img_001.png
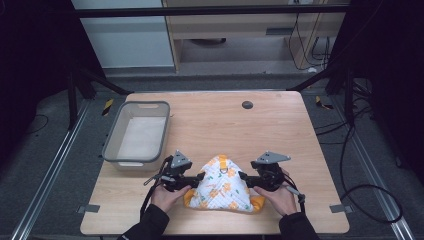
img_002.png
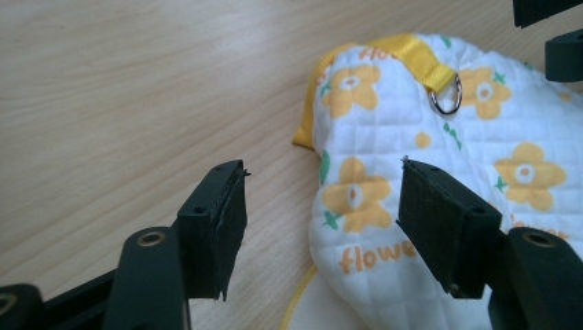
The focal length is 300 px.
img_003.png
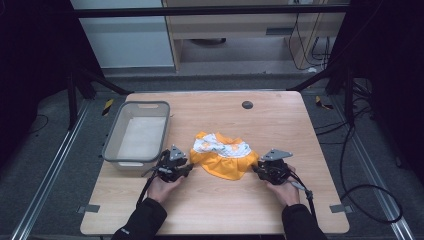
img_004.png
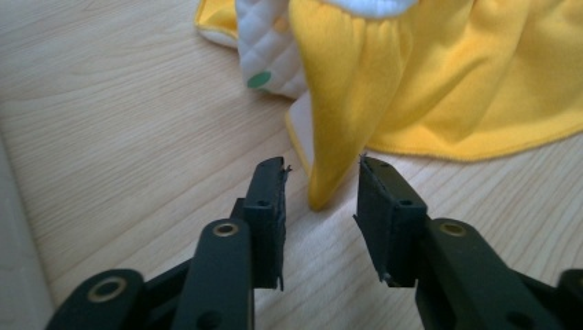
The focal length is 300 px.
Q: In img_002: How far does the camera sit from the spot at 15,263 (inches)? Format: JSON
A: {"answer_in": 5.3}
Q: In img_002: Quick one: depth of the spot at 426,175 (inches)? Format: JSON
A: {"answer_in": 3.3}
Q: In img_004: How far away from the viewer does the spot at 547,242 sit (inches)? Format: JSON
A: {"answer_in": 4.6}
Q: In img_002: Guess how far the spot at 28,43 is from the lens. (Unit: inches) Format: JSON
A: {"answer_in": 8.3}
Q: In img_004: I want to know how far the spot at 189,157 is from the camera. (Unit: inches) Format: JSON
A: {"answer_in": 5.4}
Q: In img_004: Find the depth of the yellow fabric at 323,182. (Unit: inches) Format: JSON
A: {"answer_in": 3.7}
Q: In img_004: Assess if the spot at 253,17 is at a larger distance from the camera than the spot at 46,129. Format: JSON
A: {"answer": false}
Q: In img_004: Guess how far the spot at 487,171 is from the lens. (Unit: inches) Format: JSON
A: {"answer_in": 5.2}
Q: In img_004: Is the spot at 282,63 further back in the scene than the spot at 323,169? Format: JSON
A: {"answer": true}
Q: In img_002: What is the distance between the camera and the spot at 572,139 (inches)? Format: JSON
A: {"answer_in": 5.6}
